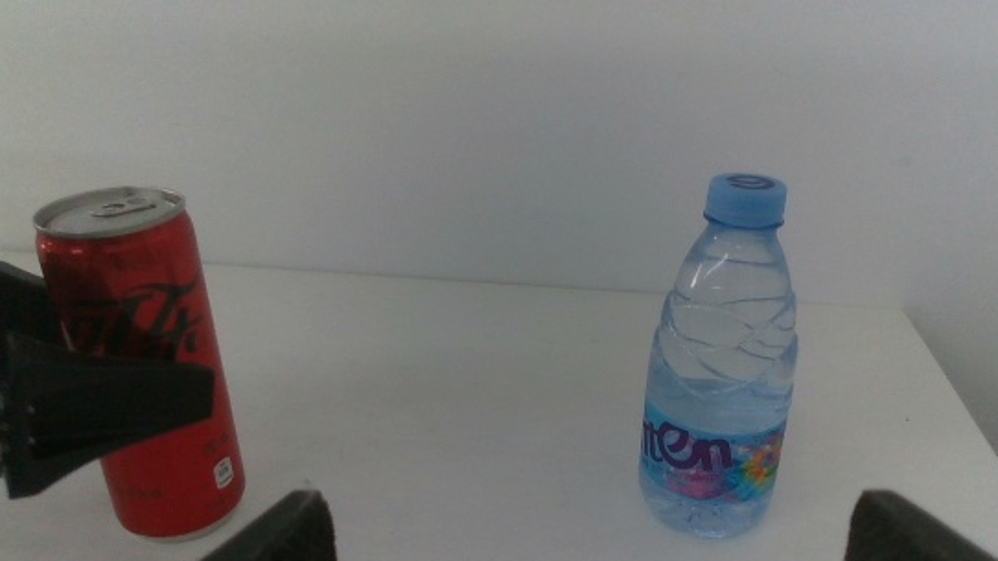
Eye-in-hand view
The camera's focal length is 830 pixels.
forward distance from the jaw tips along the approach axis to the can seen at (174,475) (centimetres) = 21
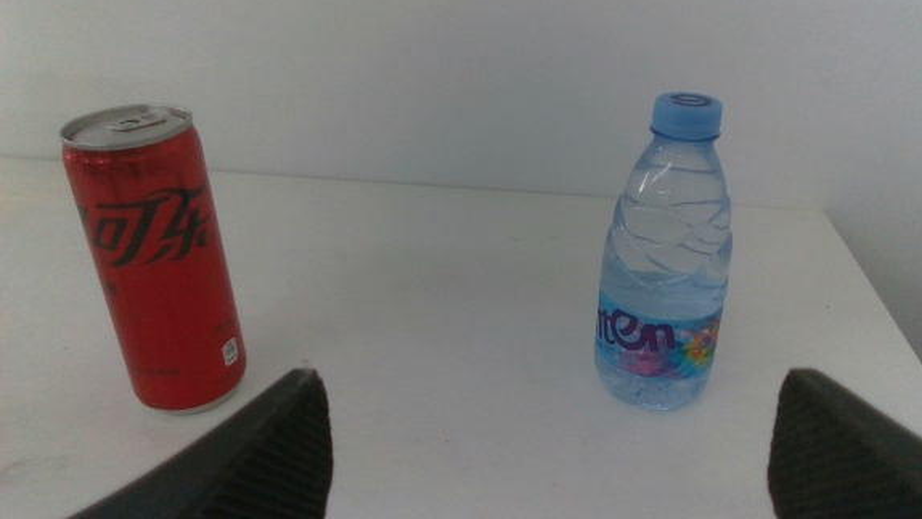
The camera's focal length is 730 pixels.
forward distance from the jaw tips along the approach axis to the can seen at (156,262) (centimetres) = 20
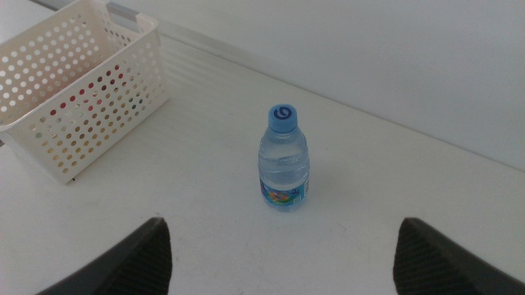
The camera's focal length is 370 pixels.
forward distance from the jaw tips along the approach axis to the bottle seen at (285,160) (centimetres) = 29
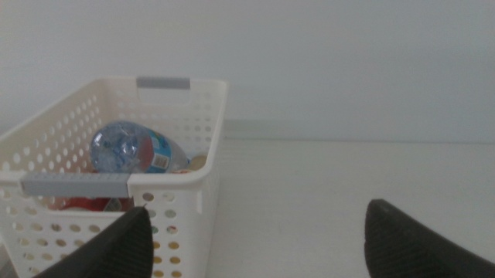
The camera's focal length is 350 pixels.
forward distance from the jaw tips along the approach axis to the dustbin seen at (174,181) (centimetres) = 12
